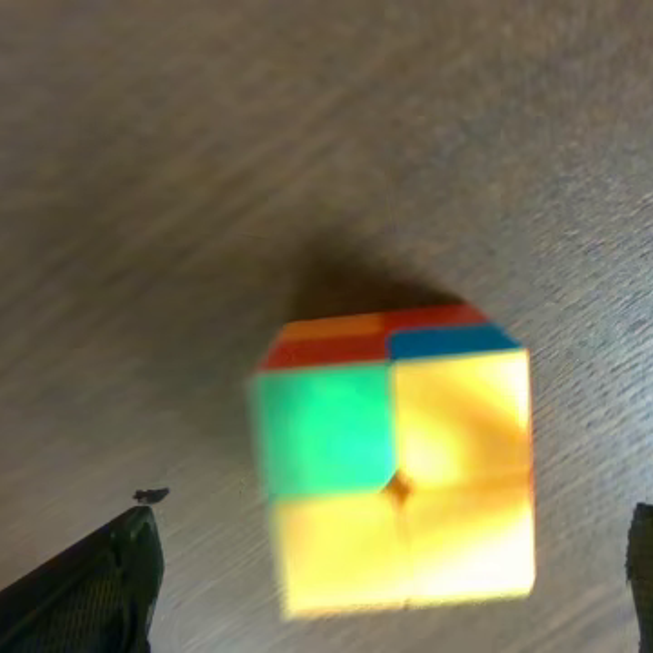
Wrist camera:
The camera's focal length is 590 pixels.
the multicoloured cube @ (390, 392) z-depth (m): 0.10
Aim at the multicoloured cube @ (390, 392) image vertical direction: up
